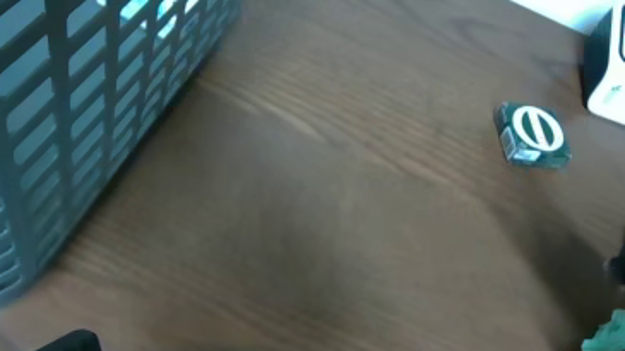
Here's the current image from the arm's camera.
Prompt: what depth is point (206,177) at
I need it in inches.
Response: 17.6 in

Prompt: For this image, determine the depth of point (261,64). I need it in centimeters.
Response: 52.7 cm

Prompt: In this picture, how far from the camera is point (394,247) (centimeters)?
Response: 45.0 cm

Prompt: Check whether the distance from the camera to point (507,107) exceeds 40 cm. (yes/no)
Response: yes

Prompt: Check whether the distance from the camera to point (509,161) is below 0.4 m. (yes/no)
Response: no

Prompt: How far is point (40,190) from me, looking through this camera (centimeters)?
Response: 29.5 cm

